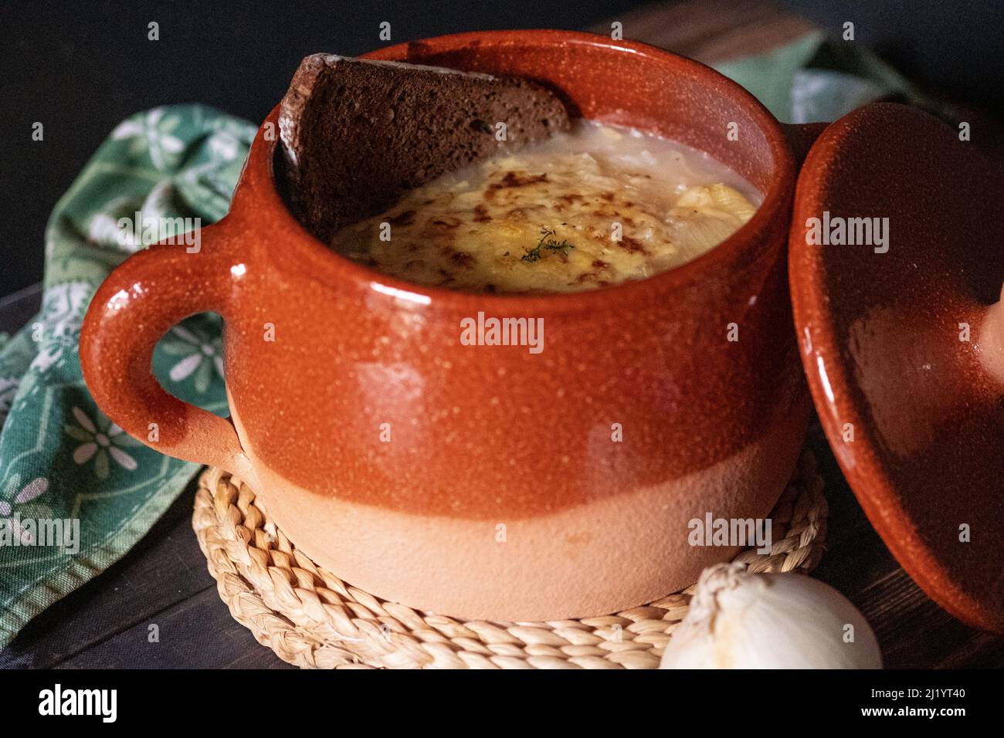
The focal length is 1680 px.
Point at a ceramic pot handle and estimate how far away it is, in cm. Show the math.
Location: (137, 337)
Edges: (154, 245), (163, 451)
Apparent size = √((163 − 154)² + (451 − 245)²) = 206 px
Physical size ≈ 5.8 cm
Depth = focal length × physical size / apparent size = 1680 × 5.8 / 206 = 47.3 cm
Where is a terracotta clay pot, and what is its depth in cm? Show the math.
Location: (487, 418)
Edges: (106, 407), (793, 343)
Apparent size = √((793 − 106)² + (407 − 343)²) = 690 px
Physical size ≈ 18.7 cm
Depth = focal length × physical size / apparent size = 1680 × 18.7 / 690 = 45.5 cm
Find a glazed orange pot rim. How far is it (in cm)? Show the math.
Location: (341, 271)
Edges: (221, 223), (792, 179)
Apparent size = √((792 − 221)² + (223 − 179)²) = 573 px
Physical size ≈ 15.3 cm
Depth = focal length × physical size / apparent size = 1680 × 15.3 / 573 = 44.9 cm
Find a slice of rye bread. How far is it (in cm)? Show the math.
Location: (394, 130)
Edges: (283, 154), (556, 96)
Apparent size = √((556 − 283)² + (154 − 96)²) = 279 px
Physical size ≈ 8.6 cm
Depth = focal length × physical size / apparent size = 1680 × 8.6 / 279 = 51.8 cm
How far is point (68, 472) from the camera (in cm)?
57.0
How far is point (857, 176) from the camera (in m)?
0.473
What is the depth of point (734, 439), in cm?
46.0
